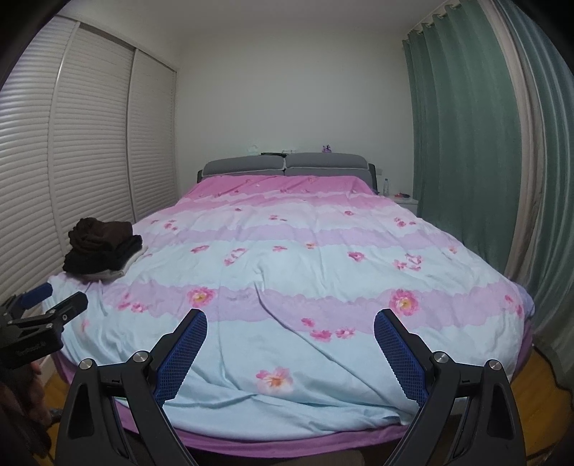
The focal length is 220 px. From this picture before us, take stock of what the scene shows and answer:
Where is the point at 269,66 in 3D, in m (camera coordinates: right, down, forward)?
(-0.248, -2.176, 2.011)

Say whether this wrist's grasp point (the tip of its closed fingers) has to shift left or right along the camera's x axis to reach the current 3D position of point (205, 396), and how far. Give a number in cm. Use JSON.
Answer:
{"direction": "left", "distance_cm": 13.4}

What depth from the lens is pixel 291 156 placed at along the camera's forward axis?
2273mm

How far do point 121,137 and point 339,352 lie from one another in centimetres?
222.7

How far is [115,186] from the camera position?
141.3 cm

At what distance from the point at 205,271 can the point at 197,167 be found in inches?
91.09

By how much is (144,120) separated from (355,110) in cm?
234.7

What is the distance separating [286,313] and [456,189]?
1942 millimetres

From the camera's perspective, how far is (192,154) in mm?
2411

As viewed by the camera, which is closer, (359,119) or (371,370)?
(371,370)

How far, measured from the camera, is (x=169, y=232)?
93.3cm

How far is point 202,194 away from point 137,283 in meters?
1.280

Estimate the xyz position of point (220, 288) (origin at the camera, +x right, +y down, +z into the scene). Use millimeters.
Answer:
(-187, 113, 566)

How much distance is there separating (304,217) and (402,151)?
2.067 meters

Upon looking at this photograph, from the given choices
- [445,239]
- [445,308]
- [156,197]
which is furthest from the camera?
[156,197]

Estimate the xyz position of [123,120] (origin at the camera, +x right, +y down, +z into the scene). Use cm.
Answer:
(-151.5, -114.6, 132.7)

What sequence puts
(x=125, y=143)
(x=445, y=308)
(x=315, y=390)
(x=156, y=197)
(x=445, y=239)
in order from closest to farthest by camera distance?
(x=315, y=390) → (x=445, y=308) → (x=445, y=239) → (x=125, y=143) → (x=156, y=197)

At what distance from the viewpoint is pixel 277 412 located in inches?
10.03

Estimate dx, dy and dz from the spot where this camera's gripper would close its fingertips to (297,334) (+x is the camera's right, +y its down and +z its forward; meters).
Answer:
(0.013, 0.138, 0.288)

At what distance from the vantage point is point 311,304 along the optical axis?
1.671 ft

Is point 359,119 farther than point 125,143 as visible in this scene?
Yes

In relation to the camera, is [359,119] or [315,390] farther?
[359,119]

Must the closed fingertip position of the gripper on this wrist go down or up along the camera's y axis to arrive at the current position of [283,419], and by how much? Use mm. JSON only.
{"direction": "down", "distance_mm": 211}

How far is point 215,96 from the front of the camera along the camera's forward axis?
2.147 metres

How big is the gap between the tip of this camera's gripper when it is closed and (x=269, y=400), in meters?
0.244

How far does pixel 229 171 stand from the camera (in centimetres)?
218.5

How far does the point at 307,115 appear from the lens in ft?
7.354
